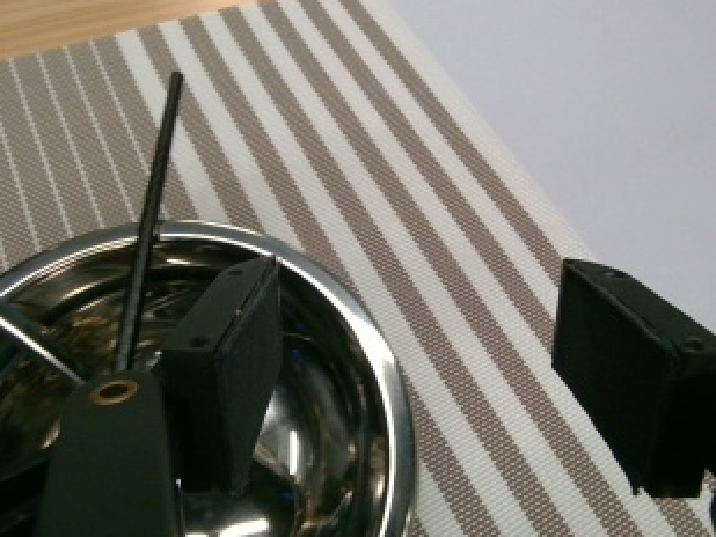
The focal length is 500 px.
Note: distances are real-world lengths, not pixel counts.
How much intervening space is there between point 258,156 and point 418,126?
0.268 ft

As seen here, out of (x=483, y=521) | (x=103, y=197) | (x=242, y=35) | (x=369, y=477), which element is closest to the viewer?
(x=369, y=477)

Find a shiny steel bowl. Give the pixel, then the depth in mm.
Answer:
[232, 234], 160 mm

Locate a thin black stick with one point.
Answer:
(154, 207)

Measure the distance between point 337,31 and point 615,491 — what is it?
0.263m

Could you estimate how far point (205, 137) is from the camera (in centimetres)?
24.3

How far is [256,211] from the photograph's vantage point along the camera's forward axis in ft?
0.742

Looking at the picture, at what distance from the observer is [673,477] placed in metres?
0.071

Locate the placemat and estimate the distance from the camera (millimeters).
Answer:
[348, 137], 249 millimeters

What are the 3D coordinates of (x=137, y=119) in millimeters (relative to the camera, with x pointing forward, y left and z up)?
(245, 106, 72)

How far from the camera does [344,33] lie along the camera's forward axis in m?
0.283

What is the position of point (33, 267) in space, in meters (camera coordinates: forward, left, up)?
(0.149, 0.095, 0.000)

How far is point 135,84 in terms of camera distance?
0.255 meters

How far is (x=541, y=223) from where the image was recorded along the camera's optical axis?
0.767 ft

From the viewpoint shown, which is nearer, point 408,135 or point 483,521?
point 483,521

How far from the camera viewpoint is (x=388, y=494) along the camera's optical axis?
129 mm

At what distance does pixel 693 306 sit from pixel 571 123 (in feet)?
0.366

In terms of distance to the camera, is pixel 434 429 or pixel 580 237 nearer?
pixel 434 429

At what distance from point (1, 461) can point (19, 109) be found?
0.170 meters

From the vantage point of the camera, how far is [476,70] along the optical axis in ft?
0.912
